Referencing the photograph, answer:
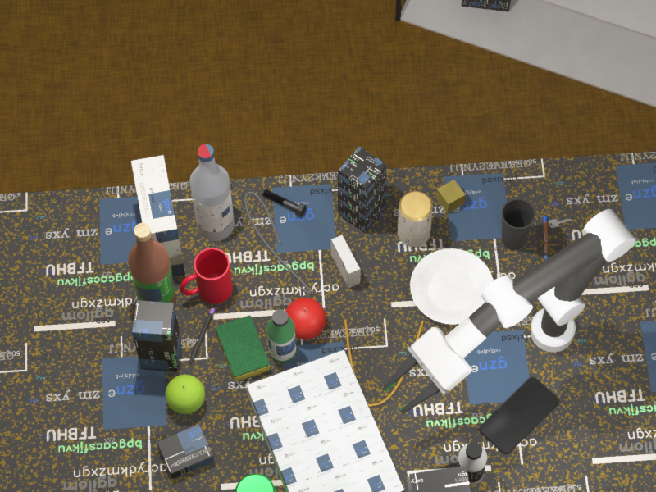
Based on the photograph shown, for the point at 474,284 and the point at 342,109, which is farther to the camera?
the point at 342,109

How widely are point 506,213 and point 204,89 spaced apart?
140.1 centimetres

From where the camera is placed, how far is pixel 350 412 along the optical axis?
11.383 ft

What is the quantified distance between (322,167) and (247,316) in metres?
1.171

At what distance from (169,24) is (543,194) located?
1.525 metres

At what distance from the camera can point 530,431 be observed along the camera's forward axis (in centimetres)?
350.7

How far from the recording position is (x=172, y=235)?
350.4 centimetres

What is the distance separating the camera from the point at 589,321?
3.613m

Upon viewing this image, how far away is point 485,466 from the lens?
11.209ft

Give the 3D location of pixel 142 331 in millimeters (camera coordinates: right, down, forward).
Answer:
(-344, 159, 3414)

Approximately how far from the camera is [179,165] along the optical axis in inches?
185.42

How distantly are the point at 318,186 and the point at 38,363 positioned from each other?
66.9cm

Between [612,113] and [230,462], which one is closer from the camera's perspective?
[230,462]

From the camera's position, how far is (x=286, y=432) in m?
3.453

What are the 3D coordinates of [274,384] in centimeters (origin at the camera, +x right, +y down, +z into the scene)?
(-10.2, 26.2, 349.7)

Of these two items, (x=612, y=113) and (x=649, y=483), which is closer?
(x=649, y=483)

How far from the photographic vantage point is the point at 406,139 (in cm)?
473.8

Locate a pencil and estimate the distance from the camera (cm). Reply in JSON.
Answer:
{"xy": [545, 237], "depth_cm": 368.6}
